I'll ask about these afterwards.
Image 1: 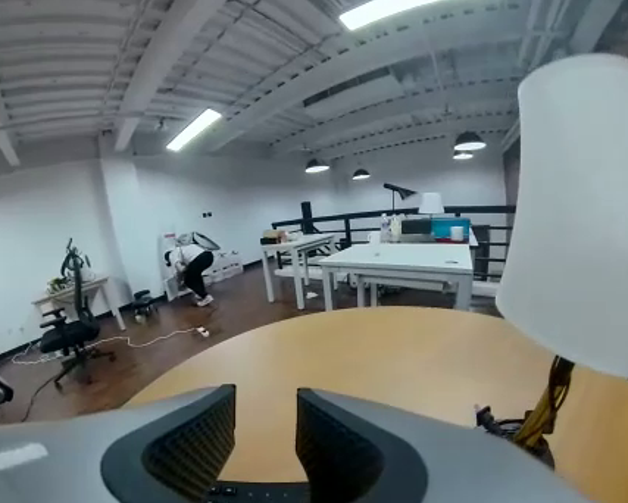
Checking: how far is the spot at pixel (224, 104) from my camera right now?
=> 3.11 metres
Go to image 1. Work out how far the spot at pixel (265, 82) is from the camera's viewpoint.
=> 2.83 metres
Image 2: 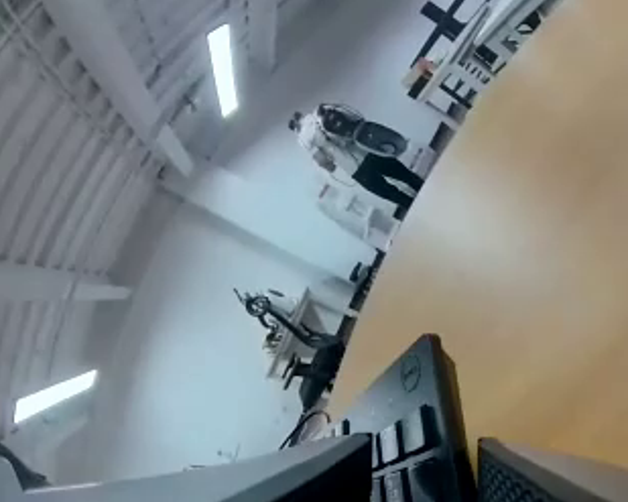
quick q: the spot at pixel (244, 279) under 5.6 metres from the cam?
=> yes
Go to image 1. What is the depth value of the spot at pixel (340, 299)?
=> 2.71 metres
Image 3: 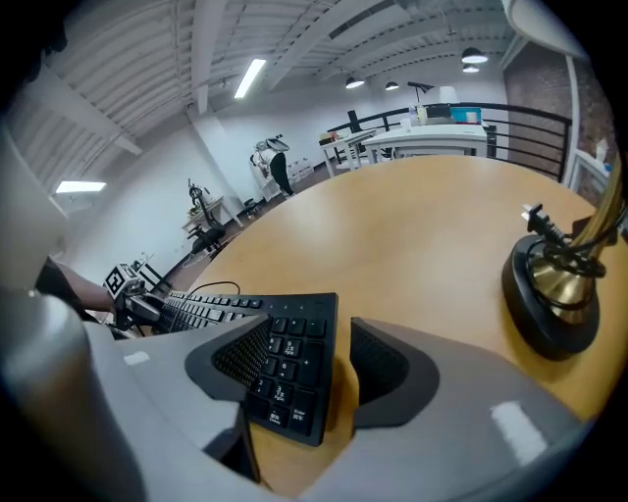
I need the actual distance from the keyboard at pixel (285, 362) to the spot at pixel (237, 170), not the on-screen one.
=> 4.12 metres
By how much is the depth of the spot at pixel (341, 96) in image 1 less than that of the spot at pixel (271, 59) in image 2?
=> 1.21 metres
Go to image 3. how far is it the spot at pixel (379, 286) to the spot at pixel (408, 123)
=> 1.71 metres
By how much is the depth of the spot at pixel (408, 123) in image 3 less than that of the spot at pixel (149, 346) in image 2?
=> 3.10 metres
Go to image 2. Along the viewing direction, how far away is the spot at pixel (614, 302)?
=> 0.09 metres
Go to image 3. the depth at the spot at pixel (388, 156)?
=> 2.35 metres
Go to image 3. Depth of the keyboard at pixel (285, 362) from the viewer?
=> 0.11 metres
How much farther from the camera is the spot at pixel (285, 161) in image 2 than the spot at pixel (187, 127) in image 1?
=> 1.90 metres
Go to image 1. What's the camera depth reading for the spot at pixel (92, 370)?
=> 1.37 metres
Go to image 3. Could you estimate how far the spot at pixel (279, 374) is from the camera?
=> 0.10 metres
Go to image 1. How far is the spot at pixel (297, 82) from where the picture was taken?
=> 2.78 metres
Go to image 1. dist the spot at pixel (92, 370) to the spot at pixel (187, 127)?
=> 3.11 metres
